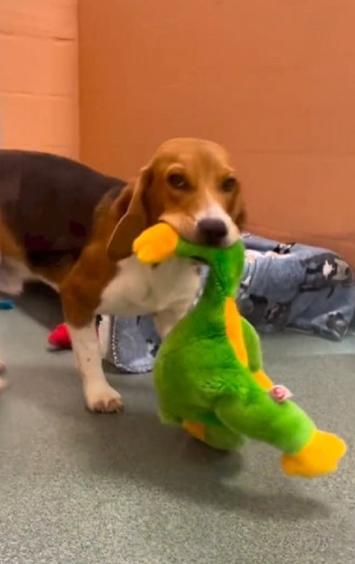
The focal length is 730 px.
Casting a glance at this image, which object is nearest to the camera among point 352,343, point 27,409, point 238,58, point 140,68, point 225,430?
point 225,430

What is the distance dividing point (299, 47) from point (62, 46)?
1.52 m

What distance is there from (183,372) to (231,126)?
162 centimetres

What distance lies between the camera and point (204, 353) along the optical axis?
1.30 m

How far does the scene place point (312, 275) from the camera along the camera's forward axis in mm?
2358

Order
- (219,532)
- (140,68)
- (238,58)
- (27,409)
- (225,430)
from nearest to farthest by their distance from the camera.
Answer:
(219,532)
(225,430)
(27,409)
(238,58)
(140,68)

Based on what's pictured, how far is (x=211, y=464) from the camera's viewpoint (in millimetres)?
1384

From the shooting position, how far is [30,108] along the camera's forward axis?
3453mm

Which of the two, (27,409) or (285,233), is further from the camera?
(285,233)

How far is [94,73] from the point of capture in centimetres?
354

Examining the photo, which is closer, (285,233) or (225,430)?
(225,430)

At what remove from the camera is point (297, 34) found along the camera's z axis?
245 centimetres

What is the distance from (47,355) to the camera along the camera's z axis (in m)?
2.12

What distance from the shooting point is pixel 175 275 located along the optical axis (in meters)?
1.63

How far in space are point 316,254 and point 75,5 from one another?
78.2 inches

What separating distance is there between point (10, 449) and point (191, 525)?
1.48 feet

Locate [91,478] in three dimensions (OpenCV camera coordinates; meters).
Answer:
(-0.16, 0.36, 1.33)

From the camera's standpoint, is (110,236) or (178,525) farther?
(110,236)

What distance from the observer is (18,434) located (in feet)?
5.00

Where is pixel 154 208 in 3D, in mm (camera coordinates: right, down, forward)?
(-46, -146, 1459)

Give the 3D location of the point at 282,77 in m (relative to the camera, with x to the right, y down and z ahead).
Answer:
(0.36, -0.70, 2.52)

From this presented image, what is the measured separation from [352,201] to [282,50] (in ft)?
1.95

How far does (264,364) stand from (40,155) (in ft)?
2.74
